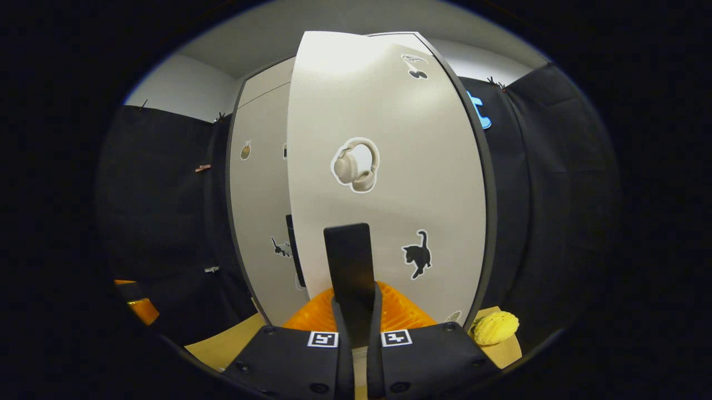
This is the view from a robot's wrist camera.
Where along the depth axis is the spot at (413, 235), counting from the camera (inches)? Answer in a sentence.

The estimated depth of the spot at (413, 235) from the camera is 5.6 inches.

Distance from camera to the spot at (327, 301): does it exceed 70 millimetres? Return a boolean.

true

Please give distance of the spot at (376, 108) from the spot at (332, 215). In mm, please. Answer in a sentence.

From the spot at (376, 108) to the spot at (332, 215) it is 115 millimetres.

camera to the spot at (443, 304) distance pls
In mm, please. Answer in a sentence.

The spot at (443, 304) sits 142 millimetres from the camera.

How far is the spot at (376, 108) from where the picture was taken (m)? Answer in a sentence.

The depth of the spot at (376, 108) is 0.140 metres.

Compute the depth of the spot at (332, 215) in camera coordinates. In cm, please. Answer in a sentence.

The estimated depth of the spot at (332, 215) from the camera is 14.3 centimetres.

